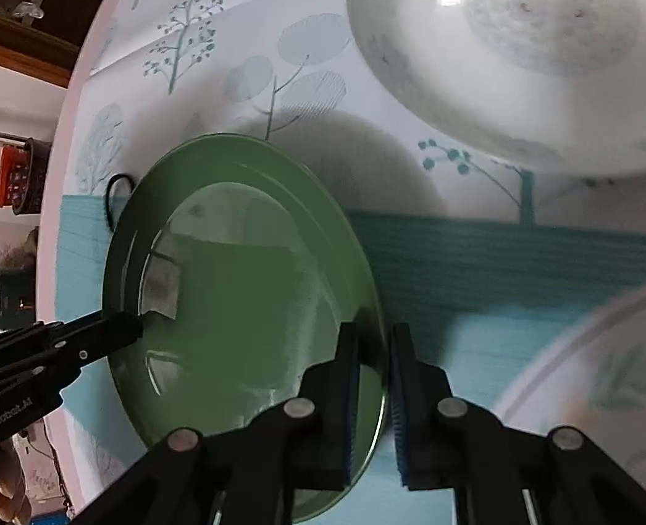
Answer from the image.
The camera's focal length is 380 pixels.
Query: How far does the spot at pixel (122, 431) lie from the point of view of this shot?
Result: That's 10.3 inches.
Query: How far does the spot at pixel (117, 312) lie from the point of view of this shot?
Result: That's 7.5 inches.
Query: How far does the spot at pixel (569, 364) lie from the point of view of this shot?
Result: That's 4.6 inches.
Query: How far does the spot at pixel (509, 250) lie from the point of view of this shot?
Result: That's 5.1 inches.
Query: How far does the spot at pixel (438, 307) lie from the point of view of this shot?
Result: That's 5.7 inches.
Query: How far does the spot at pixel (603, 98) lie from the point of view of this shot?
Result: That's 4.3 inches.
